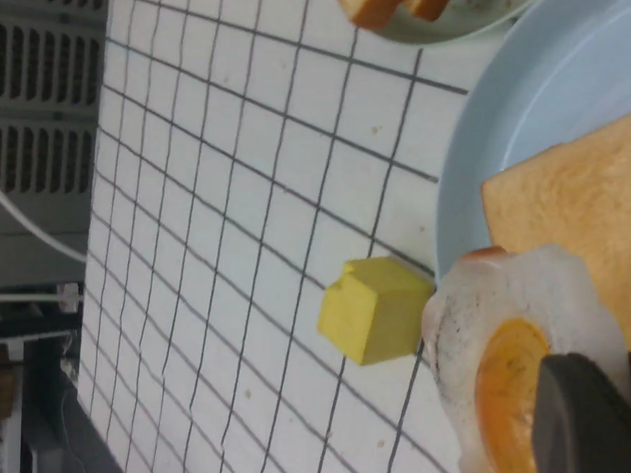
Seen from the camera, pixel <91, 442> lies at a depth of 2.19 m.
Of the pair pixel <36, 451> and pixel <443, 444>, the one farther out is pixel <36, 451>.
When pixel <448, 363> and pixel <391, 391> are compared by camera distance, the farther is pixel <391, 391>.
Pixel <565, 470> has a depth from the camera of 0.08 m.
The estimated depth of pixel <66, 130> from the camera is 0.77 m.
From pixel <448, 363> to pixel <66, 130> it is 0.70 m.
